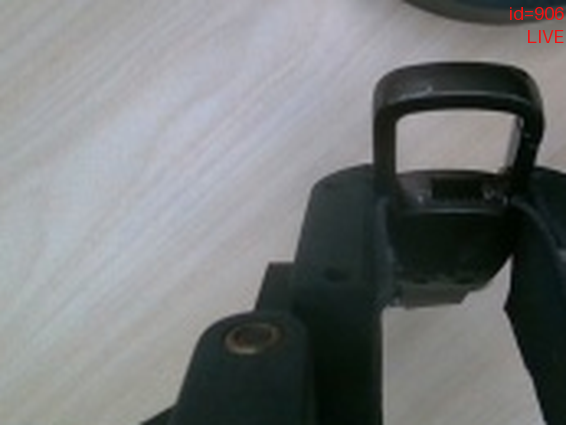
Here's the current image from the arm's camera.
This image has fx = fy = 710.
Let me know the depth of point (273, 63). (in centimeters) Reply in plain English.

In camera coordinates, point (273, 63) has a depth of 25 centimetres.

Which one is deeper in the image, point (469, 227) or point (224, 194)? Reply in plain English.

In this photo, of point (224, 194) and point (469, 227), the more distant one is point (224, 194).

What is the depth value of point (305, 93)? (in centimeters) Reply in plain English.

From the look of it, point (305, 93) is 25 centimetres from the camera.

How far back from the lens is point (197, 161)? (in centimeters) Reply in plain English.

The camera depth at point (197, 161) is 26 centimetres.

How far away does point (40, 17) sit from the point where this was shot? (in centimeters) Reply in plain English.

The distance between the lens and point (40, 17) is 26 centimetres.

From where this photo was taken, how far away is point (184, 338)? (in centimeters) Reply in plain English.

The estimated depth of point (184, 338) from the camera is 26 centimetres.

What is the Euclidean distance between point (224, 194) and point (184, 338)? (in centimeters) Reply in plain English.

The straight-line distance between point (224, 194) and point (184, 338) is 5 centimetres.

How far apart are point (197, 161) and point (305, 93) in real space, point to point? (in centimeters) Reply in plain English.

The estimated distance from point (305, 93) to point (197, 161) is 5 centimetres.

